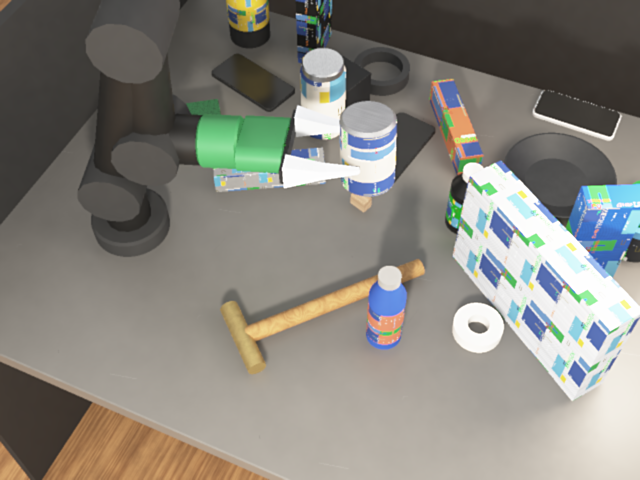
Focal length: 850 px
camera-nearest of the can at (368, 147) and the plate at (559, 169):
the can
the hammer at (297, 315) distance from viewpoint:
1210 mm
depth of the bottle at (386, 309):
1117 mm
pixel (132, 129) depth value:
1104 mm
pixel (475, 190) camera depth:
1145 mm
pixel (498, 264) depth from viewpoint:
1176 mm
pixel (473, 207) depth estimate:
1171 mm
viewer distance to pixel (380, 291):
1107 mm
